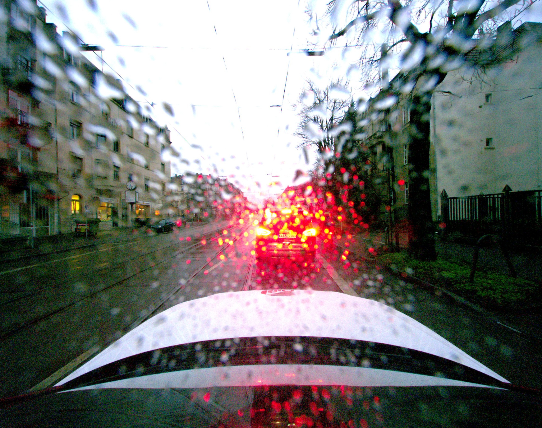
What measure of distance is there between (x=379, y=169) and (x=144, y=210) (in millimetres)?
31402

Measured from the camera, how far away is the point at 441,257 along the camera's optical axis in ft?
19.1

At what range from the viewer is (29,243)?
481 inches

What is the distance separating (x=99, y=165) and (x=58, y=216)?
6576mm

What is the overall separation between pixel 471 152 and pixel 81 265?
26.8 metres

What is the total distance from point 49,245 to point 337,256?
14878mm

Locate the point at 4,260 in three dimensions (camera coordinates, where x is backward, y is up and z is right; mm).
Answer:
(-8052, -1887, -10732)

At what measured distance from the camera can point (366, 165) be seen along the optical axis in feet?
67.3

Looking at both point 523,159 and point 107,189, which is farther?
point 107,189

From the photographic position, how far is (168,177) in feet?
123

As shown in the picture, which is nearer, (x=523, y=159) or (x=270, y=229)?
(x=270, y=229)

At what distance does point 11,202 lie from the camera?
14.1 meters

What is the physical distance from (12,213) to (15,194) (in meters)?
1.37

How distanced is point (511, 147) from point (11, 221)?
38146 mm

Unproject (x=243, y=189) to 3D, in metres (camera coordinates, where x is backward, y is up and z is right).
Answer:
(-47.41, 5.39, -7.37)

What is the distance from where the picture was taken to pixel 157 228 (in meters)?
21.1

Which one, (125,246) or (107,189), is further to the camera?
(107,189)

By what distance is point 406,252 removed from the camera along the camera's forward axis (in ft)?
20.3

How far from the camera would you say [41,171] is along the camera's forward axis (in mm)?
15951

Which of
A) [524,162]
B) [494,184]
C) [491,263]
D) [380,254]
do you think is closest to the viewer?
[491,263]

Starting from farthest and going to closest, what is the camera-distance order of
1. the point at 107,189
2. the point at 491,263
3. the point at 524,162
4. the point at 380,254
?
1. the point at 107,189
2. the point at 524,162
3. the point at 380,254
4. the point at 491,263

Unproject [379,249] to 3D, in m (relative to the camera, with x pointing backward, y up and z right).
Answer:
(-8.10, -1.46, 4.17)

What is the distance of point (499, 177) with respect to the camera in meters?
17.5
